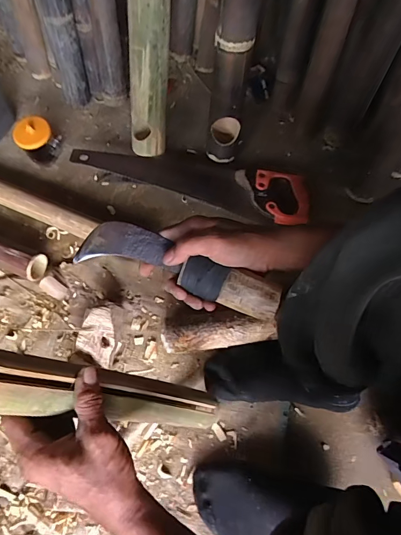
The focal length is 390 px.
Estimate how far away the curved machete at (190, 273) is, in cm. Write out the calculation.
Edges: (84, 239), (281, 299)
Physical span ~ 23.3 cm
Span in the image = sqrt((281 - 84)**2 + (299 - 239)**2) = 206 px
Distance = focal length * physical span / span in the image = 390 * 23.3 / 206 = 44.1 cm
